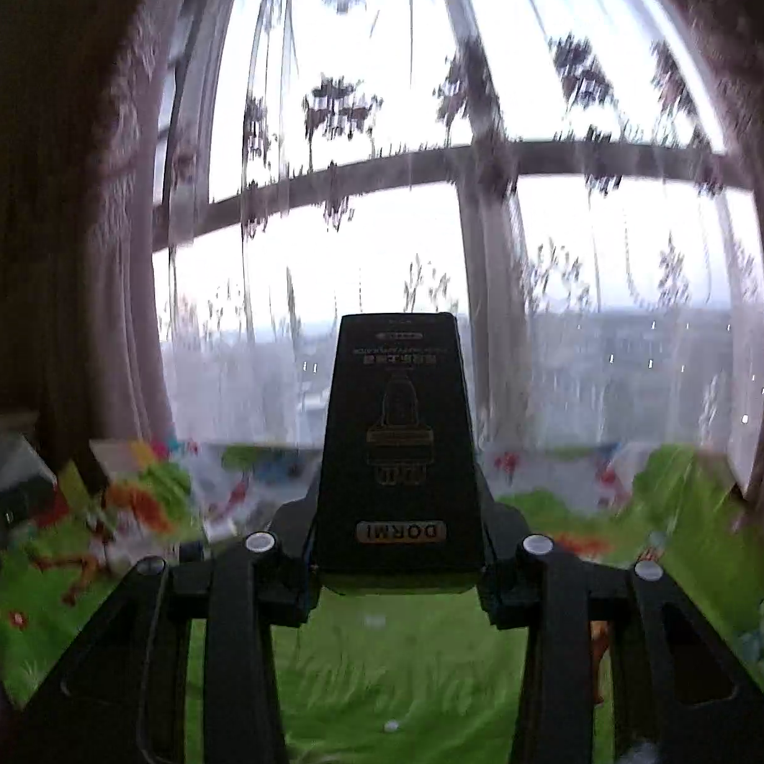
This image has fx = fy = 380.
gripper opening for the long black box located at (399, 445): 3.7cm
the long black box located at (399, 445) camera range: 9.3cm
